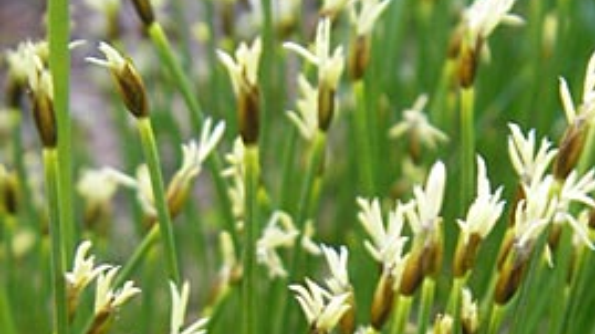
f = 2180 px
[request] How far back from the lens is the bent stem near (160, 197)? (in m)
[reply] It's 0.255 m away.
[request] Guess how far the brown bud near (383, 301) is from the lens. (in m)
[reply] About 0.246 m from the camera.
